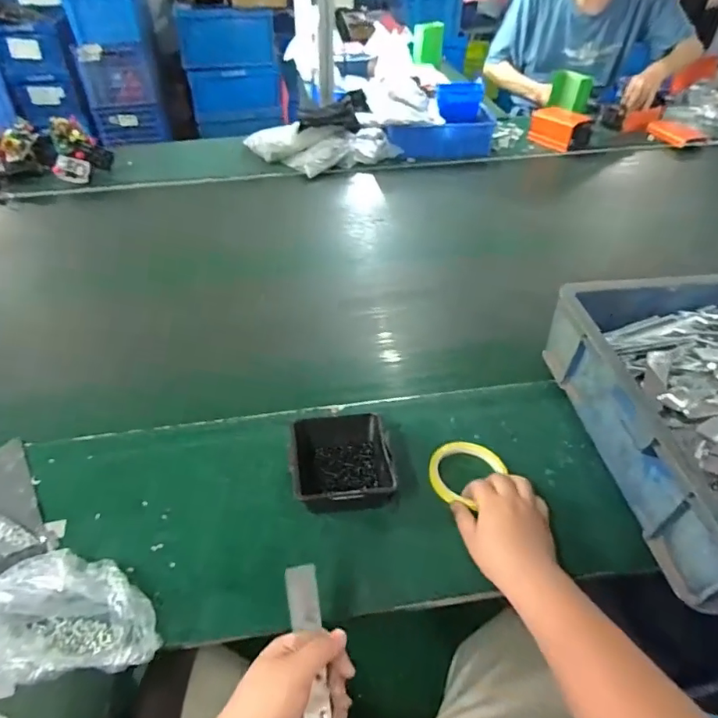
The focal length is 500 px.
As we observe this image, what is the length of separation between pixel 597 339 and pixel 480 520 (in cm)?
27.8

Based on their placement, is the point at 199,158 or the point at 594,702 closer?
the point at 594,702

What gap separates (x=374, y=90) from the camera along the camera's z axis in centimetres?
152.1

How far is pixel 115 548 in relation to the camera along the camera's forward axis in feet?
1.812

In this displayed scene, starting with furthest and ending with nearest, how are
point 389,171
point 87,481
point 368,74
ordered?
point 368,74 → point 389,171 → point 87,481

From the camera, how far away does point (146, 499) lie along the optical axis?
0.600 meters

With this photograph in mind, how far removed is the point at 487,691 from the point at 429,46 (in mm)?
2171

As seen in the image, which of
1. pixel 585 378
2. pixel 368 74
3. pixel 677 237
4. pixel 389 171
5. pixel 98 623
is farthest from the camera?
pixel 677 237

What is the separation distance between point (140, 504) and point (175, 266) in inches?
30.46

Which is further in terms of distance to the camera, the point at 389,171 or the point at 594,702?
the point at 389,171

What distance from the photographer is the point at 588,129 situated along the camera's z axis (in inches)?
75.40

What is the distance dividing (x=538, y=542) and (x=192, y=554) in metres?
0.386

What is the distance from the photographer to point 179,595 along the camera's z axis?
527 mm

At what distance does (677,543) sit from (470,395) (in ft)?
1.007

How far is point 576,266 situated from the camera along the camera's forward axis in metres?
2.131

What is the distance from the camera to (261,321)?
1.388m

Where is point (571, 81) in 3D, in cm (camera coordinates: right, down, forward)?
(59.6, -77.9, 147.4)

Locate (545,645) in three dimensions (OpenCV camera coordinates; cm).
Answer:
(17.8, 27.5, 47.6)

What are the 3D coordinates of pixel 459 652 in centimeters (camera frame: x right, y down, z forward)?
(15.2, 44.9, 75.0)

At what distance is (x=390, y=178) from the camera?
1.372 metres

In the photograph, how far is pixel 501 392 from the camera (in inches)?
30.15

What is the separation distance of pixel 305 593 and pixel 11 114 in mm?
2241
